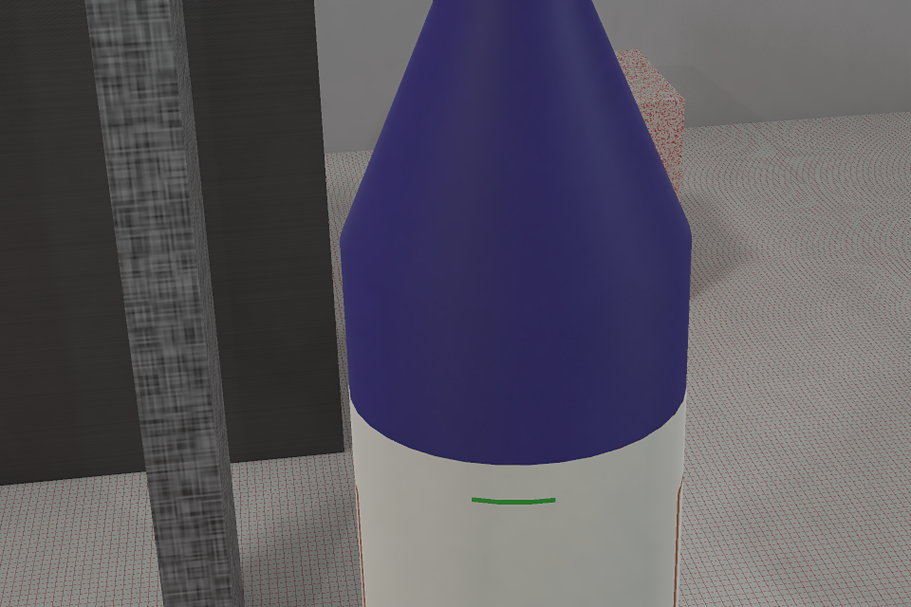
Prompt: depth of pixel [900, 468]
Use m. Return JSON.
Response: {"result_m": 2.15}

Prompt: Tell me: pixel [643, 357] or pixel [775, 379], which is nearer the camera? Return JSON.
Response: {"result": "pixel [643, 357]"}

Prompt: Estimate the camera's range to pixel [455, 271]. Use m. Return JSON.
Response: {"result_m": 0.31}

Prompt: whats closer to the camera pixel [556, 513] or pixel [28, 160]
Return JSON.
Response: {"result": "pixel [556, 513]"}

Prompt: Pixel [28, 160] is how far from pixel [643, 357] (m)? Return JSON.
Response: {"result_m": 1.77}

